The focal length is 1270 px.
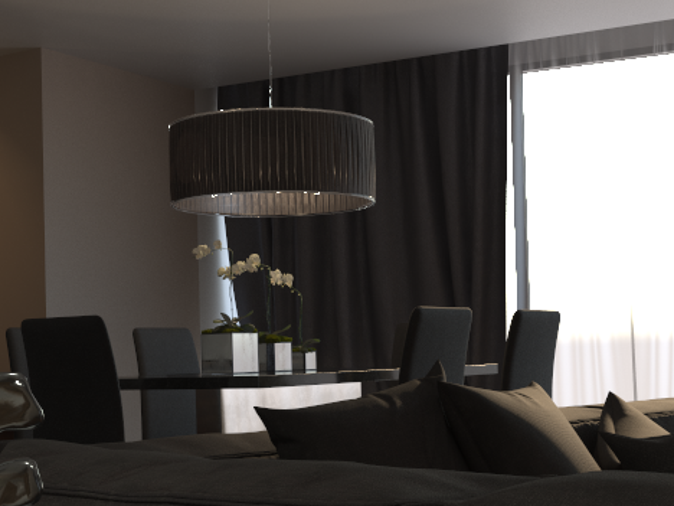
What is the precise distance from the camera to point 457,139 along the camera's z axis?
7.38 meters

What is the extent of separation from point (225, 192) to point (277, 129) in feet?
0.98

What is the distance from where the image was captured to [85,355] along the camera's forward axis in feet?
13.2

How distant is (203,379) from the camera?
414 cm

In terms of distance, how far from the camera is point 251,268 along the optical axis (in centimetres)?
497

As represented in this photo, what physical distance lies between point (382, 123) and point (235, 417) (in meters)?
3.38

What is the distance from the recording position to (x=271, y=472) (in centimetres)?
142

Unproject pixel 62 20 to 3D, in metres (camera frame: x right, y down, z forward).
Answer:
(-1.34, -1.14, 6.38)

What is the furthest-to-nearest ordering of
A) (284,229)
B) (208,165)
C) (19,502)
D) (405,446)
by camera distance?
1. (284,229)
2. (208,165)
3. (405,446)
4. (19,502)

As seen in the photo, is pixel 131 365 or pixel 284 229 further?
pixel 284 229

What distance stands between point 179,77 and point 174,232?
3.06ft

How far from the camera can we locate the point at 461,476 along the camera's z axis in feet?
4.45

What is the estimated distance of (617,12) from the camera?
6.36m

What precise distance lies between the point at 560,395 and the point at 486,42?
6.64ft

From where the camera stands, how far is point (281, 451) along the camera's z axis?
212 centimetres

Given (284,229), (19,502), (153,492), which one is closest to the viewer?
(19,502)

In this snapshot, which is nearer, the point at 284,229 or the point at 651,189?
the point at 651,189

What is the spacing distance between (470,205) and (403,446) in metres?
5.32

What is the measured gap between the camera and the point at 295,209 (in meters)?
5.25

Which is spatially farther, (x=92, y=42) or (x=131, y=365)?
(x=131, y=365)

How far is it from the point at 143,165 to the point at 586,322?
2.75 metres

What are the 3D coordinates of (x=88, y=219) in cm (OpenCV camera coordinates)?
(-137, -18, 713)

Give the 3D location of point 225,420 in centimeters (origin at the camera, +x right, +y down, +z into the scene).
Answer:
(-40, 60, 456)
